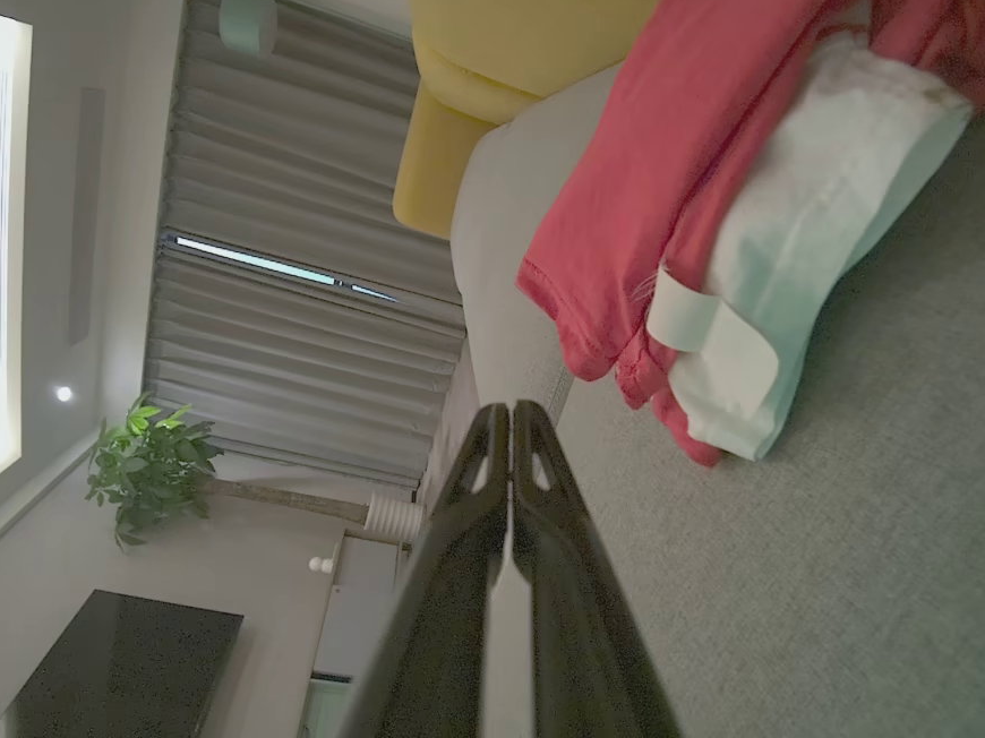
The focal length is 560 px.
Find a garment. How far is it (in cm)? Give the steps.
Pixel: (778, 185)
Endpoints: (685, 409), (895, 62)
Apparent size = √((895 − 685)² + (409 − 62)²) = 406 px
Real size ≈ 11.7 cm
Depth = focal length × real size / apparent size = 560 × 11.7 / 406 = 16.1 cm
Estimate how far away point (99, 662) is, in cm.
229.2
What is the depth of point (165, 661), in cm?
239.6
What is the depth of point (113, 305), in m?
3.487
